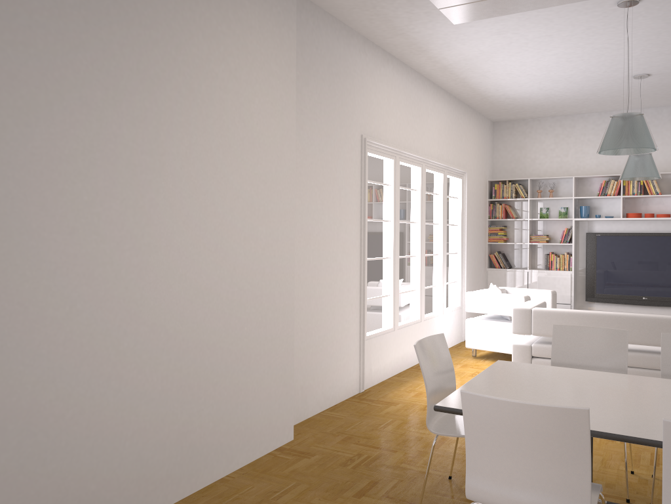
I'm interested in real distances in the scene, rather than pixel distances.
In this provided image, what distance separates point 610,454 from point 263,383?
251cm

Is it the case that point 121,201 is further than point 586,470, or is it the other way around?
point 121,201

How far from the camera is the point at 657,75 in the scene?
7.01 meters

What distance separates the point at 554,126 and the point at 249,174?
707cm

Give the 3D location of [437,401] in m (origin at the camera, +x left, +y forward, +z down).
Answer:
(-0.60, 3.42, 0.95)

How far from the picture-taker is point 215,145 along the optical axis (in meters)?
3.60

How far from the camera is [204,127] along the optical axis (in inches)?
138

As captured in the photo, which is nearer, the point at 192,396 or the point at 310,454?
the point at 192,396

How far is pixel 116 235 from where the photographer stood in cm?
296

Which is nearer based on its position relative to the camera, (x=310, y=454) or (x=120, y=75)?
(x=120, y=75)

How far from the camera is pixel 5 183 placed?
8.08 ft

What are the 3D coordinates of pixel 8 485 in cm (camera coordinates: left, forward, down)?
(140, 249, 105)

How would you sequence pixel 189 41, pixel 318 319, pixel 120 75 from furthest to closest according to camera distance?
pixel 318 319, pixel 189 41, pixel 120 75

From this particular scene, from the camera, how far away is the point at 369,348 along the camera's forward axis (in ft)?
19.3

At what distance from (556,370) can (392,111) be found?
3598mm

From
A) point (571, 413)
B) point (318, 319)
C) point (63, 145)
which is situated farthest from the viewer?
point (318, 319)

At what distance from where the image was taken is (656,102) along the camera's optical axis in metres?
8.43

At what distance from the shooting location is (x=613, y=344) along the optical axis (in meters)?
3.86

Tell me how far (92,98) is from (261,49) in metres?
1.48

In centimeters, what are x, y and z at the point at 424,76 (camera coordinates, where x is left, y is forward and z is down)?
(-109, 712, -200)

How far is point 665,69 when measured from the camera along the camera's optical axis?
22.2 feet

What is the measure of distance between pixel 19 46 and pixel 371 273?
4.10 meters

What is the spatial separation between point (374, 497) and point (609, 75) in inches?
232
